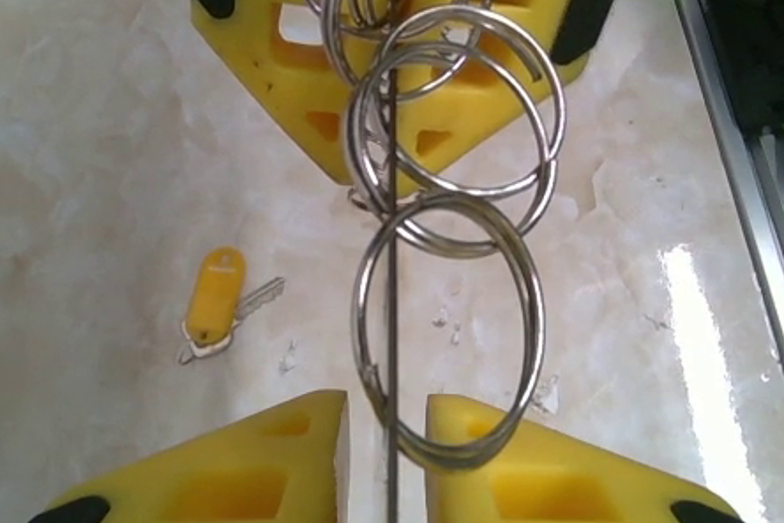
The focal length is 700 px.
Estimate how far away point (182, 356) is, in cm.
32.4
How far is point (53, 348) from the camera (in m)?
0.332
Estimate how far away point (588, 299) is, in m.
0.317
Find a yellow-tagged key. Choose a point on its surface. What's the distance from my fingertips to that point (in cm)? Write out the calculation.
Where the fingertips would meet: at (389, 427), depth ≈ 9.4 cm
Yellow-tagged key: at (212, 308), depth ≈ 32.7 cm
Ahead = object depth − fingertip depth = 32.7 − 9.4 = 23.3 cm
Right of the fingertips ≈ -8.1 cm
Down from the fingertips ≈ 2.9 cm
Straight-line distance = √(ahead² + right² + down²) = √(23.3² + (-8.1)² + 2.9²) = 24.8 cm
